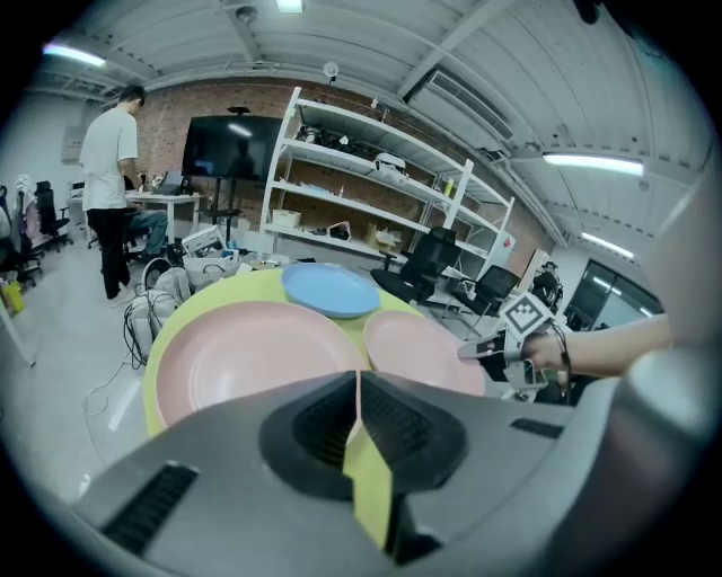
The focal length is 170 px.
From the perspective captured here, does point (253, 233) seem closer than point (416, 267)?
No

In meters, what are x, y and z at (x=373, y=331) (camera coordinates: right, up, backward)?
(0.030, -0.084, -0.322)

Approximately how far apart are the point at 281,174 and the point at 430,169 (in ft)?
6.477

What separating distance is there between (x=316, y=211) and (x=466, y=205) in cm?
234.5

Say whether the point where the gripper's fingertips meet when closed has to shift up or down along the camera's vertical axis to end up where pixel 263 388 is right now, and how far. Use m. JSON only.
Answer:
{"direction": "down", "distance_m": 0.065}

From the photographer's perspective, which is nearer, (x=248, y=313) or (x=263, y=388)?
(x=263, y=388)

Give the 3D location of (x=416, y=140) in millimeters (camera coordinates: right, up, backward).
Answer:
(583, 1486, -1335)

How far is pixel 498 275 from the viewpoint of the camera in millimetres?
1846

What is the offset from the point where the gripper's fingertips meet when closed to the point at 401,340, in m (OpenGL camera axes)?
(0.081, -0.057, -0.233)

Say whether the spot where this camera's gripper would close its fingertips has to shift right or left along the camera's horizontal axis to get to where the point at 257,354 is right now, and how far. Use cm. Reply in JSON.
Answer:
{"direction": "left", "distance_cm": 14.6}

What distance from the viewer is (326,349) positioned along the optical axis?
0.822ft

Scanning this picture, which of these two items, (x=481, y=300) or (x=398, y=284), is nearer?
(x=398, y=284)

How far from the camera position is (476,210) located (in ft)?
7.845

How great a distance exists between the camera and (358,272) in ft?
7.938

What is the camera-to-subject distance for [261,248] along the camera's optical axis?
5.321 feet

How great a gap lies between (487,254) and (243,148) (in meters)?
3.304

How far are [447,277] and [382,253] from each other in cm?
172.7

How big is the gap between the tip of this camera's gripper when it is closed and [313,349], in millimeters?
158

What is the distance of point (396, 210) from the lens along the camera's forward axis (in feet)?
7.464

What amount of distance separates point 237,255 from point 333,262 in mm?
1417

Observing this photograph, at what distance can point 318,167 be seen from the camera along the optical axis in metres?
1.863

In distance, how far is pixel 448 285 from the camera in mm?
2875

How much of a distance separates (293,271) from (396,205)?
225.8 centimetres

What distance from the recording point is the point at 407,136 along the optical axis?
131.6 centimetres

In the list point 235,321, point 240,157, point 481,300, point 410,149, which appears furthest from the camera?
point 481,300

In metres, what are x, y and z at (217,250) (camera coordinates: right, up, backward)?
(-1.028, 0.277, -1.019)

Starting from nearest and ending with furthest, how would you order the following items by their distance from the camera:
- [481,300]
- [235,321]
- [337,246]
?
[235,321] → [481,300] → [337,246]
